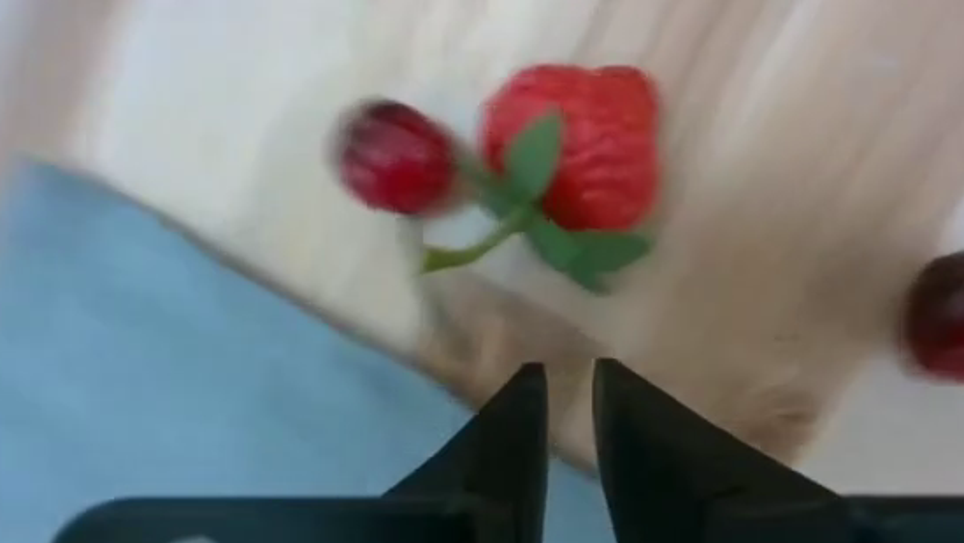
> When the dark red cherry near [399, 155] is spotted before the red strawberry near [580, 141] during a straight side-to-side glance across the photo, toward which side, left or right, is the glance moving?
Right
> Reading the picture like a line of English text, which of the dark red cherry near [399, 155] or the red strawberry near [580, 141] would you reach first?
The dark red cherry
